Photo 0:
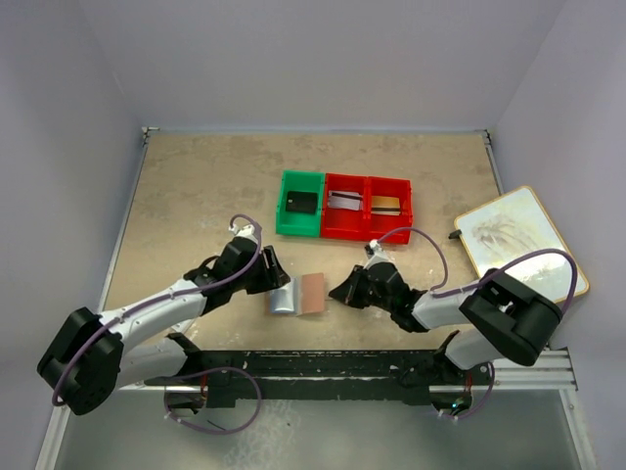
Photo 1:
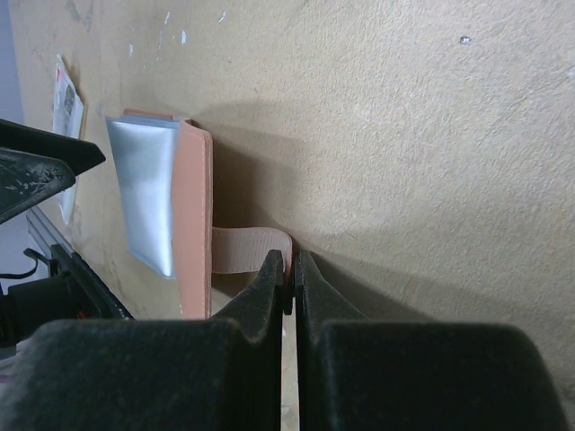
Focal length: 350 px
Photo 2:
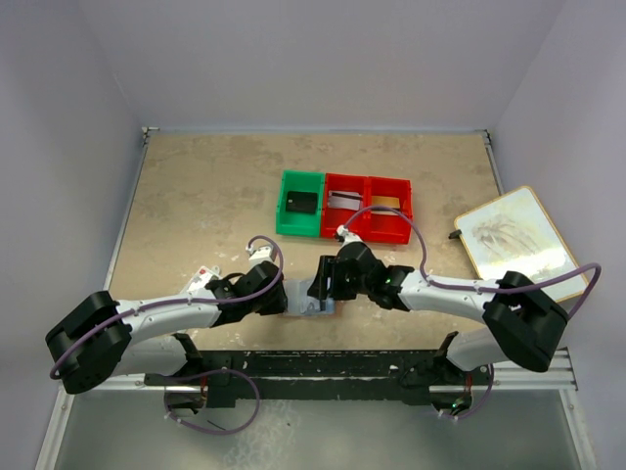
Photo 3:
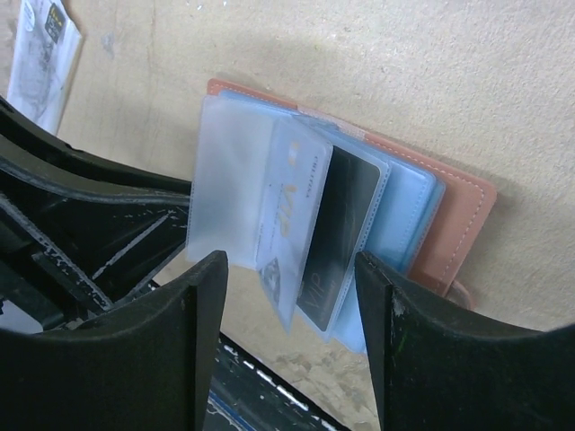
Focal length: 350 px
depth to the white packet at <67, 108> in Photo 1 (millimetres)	341
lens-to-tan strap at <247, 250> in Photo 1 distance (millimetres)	164
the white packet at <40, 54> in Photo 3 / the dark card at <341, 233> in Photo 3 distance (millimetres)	311
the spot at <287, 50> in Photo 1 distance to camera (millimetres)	141
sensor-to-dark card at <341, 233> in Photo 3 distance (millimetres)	160
